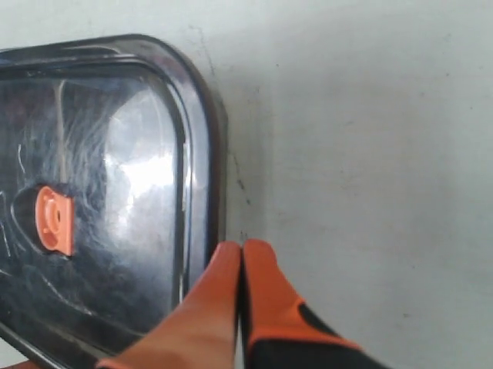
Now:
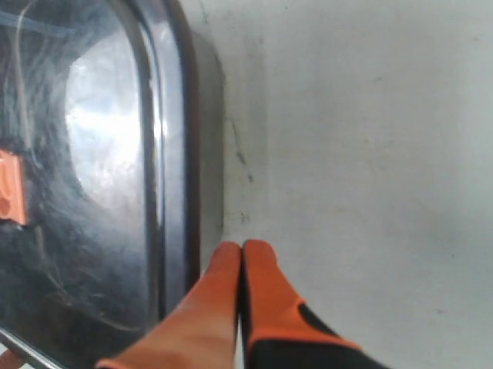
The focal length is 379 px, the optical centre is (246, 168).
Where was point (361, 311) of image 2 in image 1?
[341, 316]
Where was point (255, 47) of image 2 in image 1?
[252, 95]
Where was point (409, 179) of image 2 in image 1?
[375, 203]
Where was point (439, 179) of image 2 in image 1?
[398, 203]
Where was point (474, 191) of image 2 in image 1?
[426, 212]
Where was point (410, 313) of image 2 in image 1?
[380, 316]
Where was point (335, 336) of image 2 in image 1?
on the gripper
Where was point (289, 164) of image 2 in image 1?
[280, 190]
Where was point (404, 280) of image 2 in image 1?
[374, 288]
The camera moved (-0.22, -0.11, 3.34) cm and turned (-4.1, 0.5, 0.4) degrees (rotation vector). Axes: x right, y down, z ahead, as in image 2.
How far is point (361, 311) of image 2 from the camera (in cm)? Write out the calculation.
In image 1: (341, 316)
Lens distortion: small
Without the rotation = (341, 316) rotated by (4.1, -0.5, -0.4) degrees = (336, 285)
Parallax in y = 285 − 311 = -26 px
Pixels from centre = 285 − 168 = 117 px
Depth = (focal length × move down − pixels from centre × move ahead) ÷ parallax = (379 × (-0.11) − 117 × 3.34) ÷ (-26) = (-41.69 − 390.78) ÷ (-26) = -432.47 ÷ (-26) = 16.6 cm
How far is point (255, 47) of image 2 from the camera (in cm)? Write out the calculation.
In image 1: (252, 95)
Lens distortion: small
Without the rotation = (252, 95) rotated by (4.1, -0.5, -0.4) degrees = (248, 66)
Parallax in y = 66 − 47 = 19 px
Pixels from centre = 66 − 168 = -102 px
Depth = (focal length × move down − pixels from centre × move ahead) ÷ parallax = (379 × (-0.11) − (-102) × 3.34) ÷ 19 = (-41.69 − (-340.68)) ÷ 19 = 298.99 ÷ 19 = 15.7 cm
